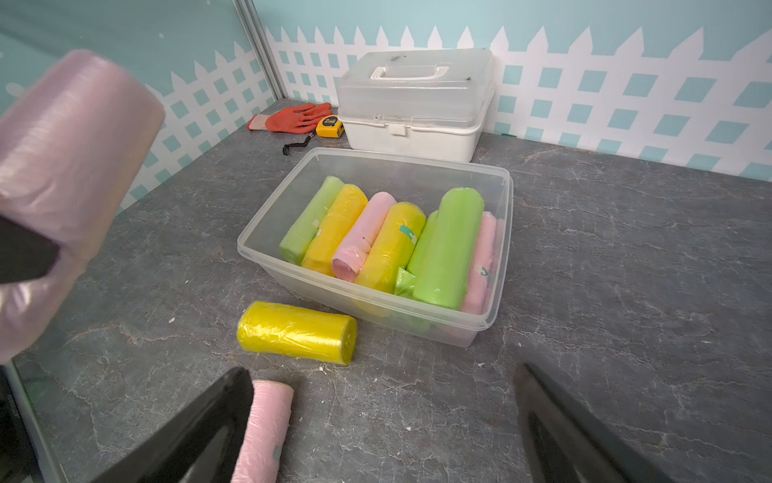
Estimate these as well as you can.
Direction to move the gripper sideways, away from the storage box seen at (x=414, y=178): left.
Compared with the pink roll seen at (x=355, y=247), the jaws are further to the right in the image.
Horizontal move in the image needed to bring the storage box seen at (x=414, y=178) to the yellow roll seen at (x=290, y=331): left.
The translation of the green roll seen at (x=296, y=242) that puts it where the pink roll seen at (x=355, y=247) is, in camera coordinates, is 85 millimetres right, 5 millimetres down and 35 millimetres back.
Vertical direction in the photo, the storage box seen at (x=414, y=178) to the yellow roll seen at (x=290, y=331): down.
